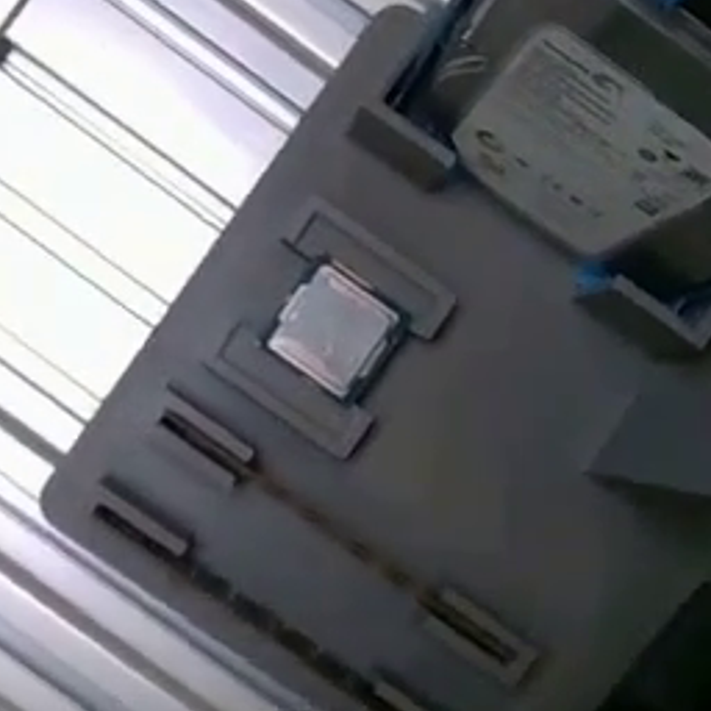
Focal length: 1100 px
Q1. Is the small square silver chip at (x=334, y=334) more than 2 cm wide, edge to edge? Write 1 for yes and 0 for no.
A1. 1

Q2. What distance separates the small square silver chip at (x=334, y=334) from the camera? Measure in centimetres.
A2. 35

